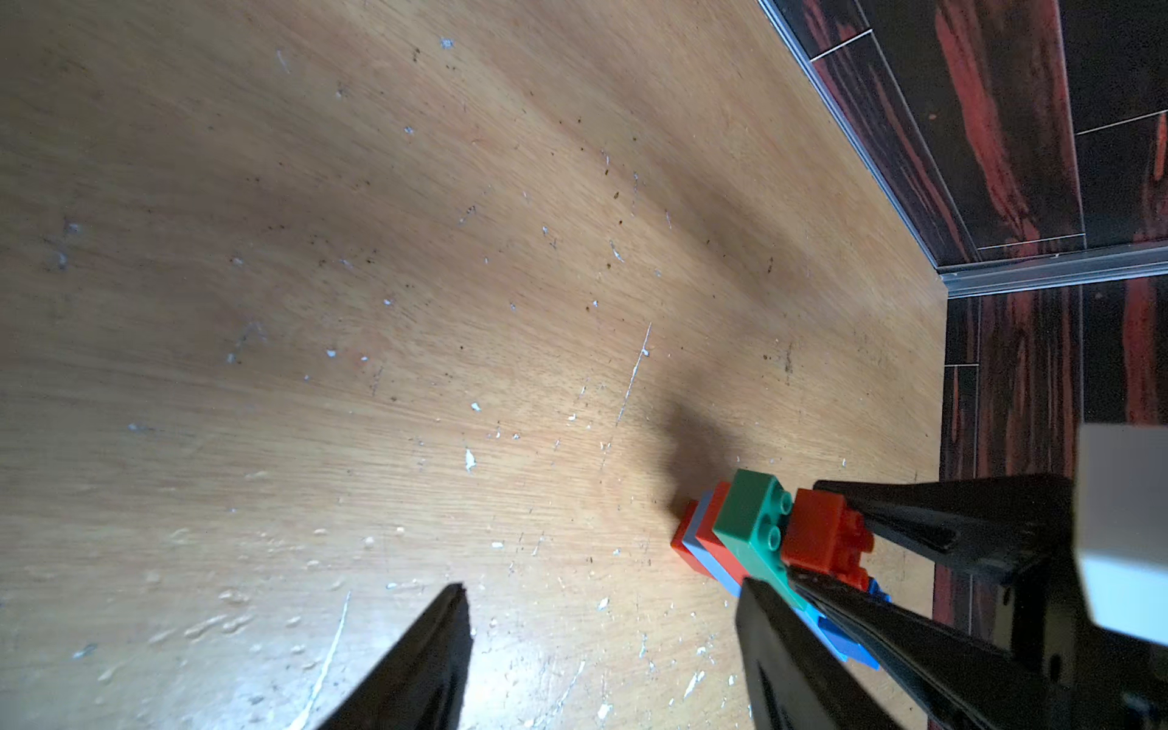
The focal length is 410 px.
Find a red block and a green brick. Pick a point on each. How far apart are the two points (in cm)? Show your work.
Red block: at (825, 538), depth ~ 17.4 cm
Green brick: at (756, 510), depth ~ 18.5 cm
Offset across the image ~ 2.6 cm
Depth offset = 18.5 - 17.4 = 1.1 cm
Distance = sqrt(offset across the image**2 + depth offset**2) = sqrt(2.6**2 + 1.1**2) = 2.8 cm
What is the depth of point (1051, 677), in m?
0.13
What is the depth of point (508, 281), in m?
0.19
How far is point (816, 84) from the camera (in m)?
0.41
